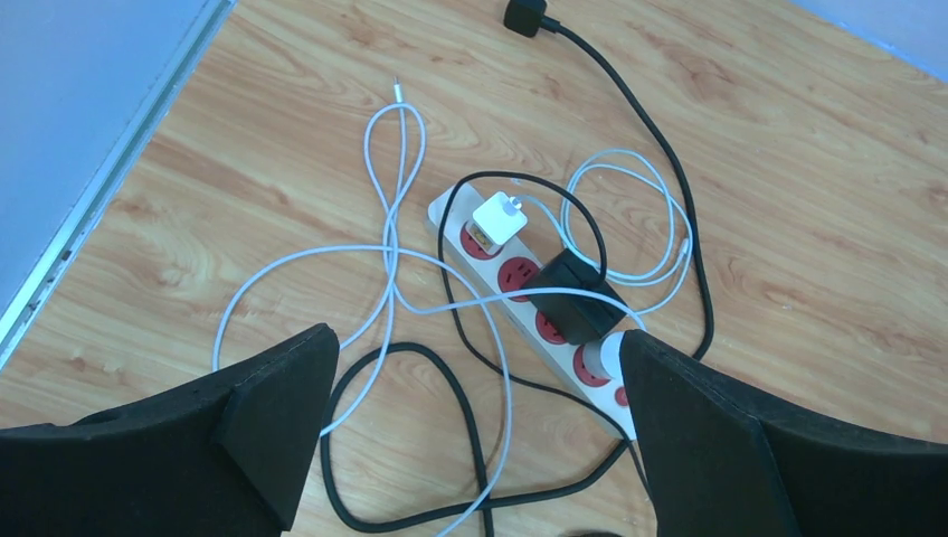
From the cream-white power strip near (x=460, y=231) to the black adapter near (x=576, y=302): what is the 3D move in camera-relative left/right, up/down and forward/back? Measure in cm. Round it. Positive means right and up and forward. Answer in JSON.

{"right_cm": 8, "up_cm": -5, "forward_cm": -7}

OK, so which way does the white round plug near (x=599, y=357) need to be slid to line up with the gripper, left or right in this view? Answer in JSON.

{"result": "left"}

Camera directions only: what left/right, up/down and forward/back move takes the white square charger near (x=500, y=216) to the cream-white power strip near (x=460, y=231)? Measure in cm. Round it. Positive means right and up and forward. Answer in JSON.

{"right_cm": -3, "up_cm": -1, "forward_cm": 3}

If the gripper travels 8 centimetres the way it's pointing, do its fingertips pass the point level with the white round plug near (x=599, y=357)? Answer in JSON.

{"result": false}

